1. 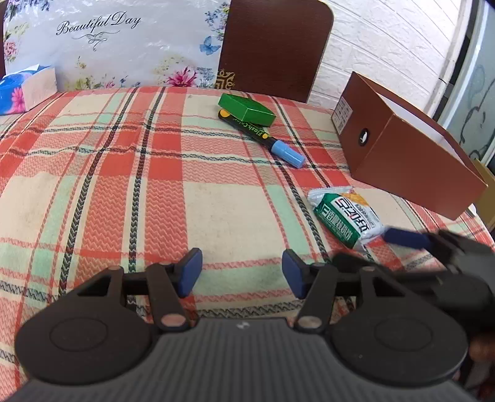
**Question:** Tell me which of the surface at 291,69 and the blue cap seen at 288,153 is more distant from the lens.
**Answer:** surface at 291,69

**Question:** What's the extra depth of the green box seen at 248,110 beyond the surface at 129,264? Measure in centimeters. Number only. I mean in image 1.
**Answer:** 13.8

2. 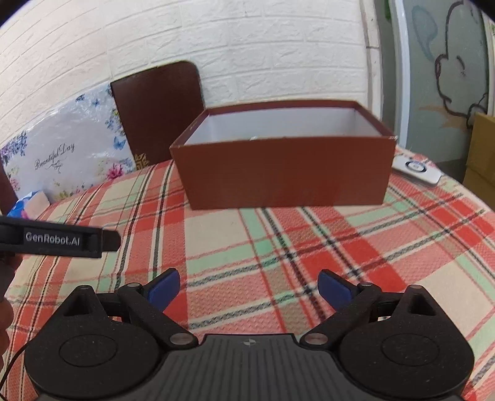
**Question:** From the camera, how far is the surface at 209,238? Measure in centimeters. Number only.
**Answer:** 28.0

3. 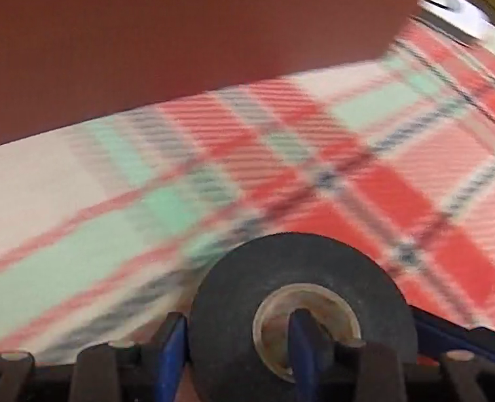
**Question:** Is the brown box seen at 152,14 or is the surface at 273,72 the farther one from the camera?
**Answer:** surface at 273,72

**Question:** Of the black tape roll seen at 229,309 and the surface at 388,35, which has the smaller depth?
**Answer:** black tape roll seen at 229,309

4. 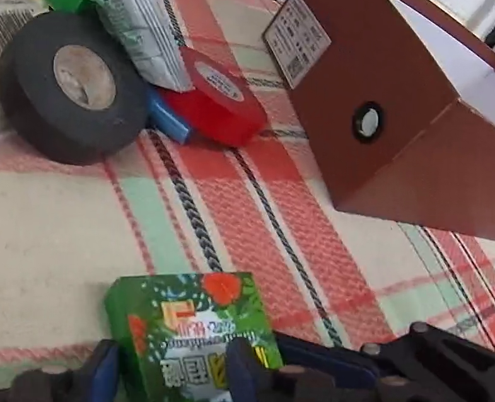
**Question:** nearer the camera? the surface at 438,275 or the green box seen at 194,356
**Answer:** green box seen at 194,356

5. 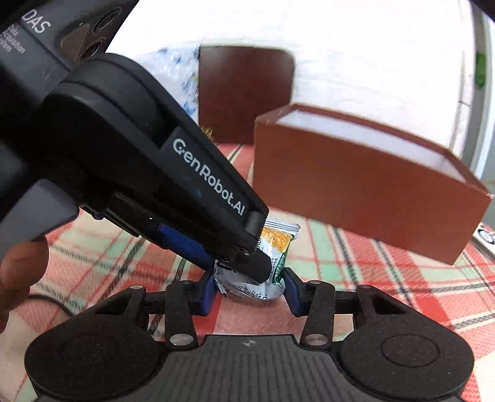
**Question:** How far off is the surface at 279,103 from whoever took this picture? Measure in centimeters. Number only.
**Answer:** 45.0

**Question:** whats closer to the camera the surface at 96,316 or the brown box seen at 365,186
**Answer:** surface at 96,316

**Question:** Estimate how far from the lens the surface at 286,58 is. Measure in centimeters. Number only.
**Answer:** 40.0

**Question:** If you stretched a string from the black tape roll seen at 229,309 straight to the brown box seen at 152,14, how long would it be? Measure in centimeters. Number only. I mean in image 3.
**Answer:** 11.3

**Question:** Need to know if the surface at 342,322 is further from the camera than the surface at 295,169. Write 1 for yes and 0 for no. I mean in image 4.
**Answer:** 0

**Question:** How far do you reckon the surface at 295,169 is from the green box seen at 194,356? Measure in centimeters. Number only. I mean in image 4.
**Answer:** 16.9

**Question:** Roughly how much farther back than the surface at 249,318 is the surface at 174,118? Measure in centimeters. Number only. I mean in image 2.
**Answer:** 30.2

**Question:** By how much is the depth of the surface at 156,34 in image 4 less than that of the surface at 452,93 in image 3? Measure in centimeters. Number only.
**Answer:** 8.7

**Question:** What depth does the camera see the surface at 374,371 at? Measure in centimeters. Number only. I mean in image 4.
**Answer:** 16.4

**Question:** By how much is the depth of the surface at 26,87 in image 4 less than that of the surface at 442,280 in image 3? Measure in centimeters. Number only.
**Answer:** 2.8

